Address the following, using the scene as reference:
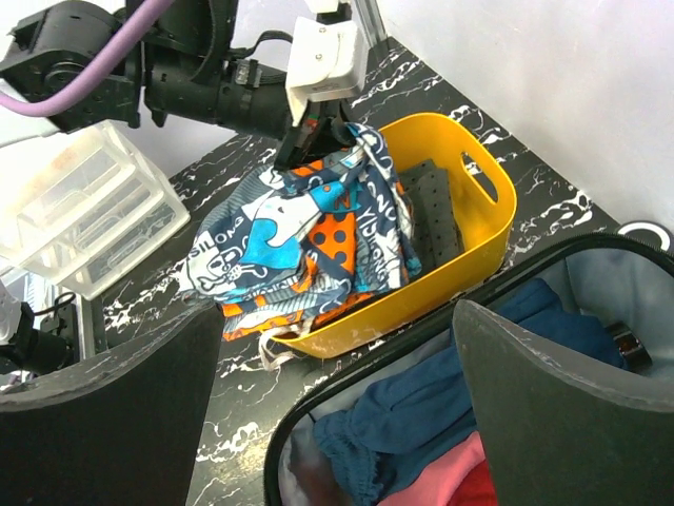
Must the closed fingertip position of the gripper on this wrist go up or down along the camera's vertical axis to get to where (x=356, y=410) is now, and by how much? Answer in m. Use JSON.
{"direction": "down", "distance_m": 0.108}

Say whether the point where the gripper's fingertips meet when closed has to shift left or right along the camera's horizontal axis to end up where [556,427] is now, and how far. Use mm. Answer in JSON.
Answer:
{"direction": "right", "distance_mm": 43}

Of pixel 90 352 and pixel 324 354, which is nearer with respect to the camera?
pixel 324 354

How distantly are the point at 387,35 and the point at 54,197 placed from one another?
0.652 meters

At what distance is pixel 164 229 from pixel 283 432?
484 millimetres

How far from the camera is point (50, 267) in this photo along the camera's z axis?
657 millimetres

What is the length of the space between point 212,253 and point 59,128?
154 millimetres

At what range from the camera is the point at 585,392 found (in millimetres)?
69

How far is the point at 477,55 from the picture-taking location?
55.1 cm

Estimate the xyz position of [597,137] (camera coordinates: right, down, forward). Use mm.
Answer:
(269, -126, 428)

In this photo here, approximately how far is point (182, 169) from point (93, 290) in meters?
0.283

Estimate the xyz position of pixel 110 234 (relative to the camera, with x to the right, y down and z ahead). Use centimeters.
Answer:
(-37.9, -3.8, 67.2)

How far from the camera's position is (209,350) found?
134mm

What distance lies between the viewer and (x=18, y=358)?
0.583m

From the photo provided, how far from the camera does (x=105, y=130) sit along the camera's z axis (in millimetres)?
636

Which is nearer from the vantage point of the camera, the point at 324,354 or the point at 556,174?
the point at 324,354

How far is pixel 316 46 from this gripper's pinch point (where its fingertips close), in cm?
19.1

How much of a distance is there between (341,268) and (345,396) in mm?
123

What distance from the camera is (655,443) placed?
0.178 ft

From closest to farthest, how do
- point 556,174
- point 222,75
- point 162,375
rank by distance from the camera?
point 162,375
point 222,75
point 556,174

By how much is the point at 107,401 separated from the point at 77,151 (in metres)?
0.607

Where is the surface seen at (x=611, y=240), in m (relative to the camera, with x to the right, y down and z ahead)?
(0.243, -0.015, 0.367)

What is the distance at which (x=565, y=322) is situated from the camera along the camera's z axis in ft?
1.138

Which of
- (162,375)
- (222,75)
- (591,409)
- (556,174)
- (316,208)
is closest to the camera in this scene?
(591,409)

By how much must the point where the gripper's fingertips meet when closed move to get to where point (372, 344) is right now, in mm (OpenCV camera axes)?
(40, 88, 361)

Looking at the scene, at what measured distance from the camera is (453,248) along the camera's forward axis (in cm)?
46.9

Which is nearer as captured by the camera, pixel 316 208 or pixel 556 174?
pixel 316 208
